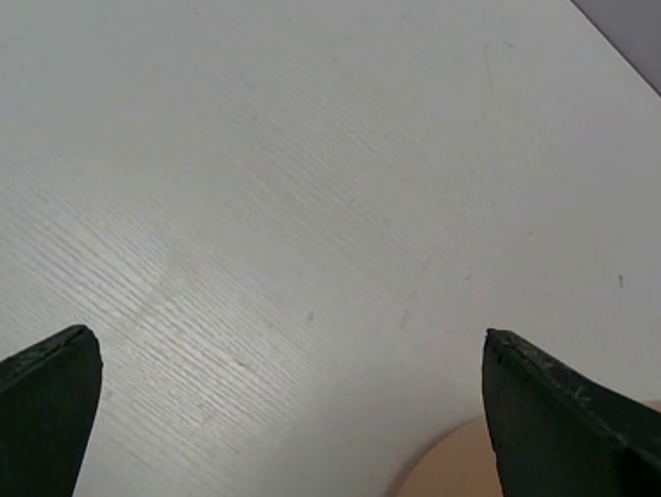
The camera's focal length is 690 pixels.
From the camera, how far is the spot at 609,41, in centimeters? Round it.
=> 58 cm
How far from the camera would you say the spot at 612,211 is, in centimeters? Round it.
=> 54 cm
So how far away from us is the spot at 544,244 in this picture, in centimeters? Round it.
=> 50 cm
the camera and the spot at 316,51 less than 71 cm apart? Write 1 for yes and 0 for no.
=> 1
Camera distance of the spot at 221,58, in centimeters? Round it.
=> 42 cm
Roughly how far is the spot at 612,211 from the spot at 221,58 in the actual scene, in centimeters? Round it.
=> 32 cm
